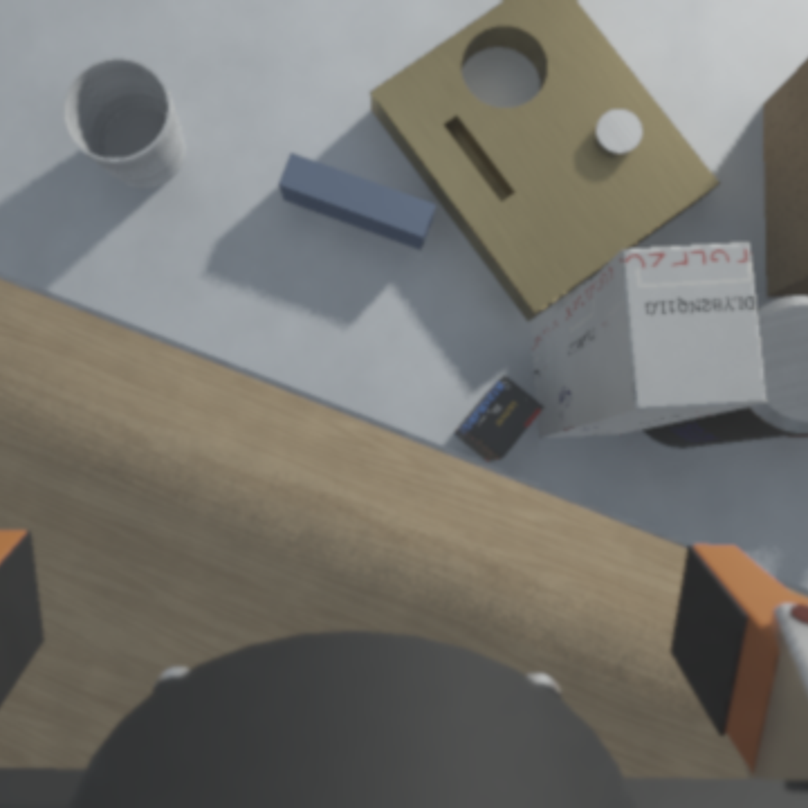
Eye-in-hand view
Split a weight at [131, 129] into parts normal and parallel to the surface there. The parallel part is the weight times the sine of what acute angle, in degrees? ~0°.
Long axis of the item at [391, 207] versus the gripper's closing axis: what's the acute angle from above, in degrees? ~19°.
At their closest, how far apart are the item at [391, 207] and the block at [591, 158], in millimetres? ~9 mm.
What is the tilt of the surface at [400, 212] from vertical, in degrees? ~89°.
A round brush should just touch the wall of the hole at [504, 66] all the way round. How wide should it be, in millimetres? ~47 mm.
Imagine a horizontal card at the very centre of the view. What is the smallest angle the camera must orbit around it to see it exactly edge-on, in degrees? ~84°.
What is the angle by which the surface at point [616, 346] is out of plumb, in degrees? ~0°.
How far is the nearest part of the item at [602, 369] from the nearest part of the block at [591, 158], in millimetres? ~9 mm.
